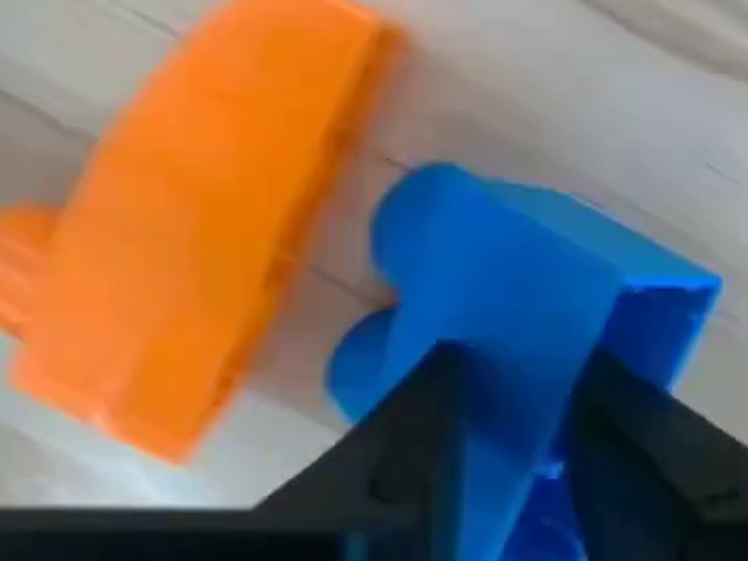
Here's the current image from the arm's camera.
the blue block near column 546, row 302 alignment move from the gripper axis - right 0.004 m, up 0.016 m
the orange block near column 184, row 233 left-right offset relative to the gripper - left 0.055 m
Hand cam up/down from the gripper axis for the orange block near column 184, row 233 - up
